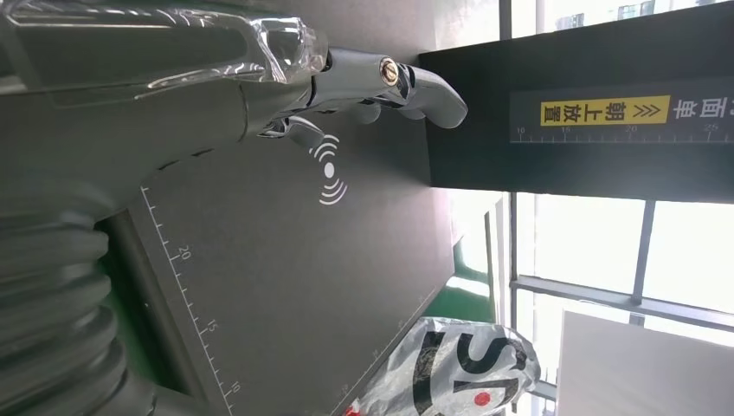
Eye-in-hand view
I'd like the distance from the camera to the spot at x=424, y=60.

I'd estimate 383 millimeters.

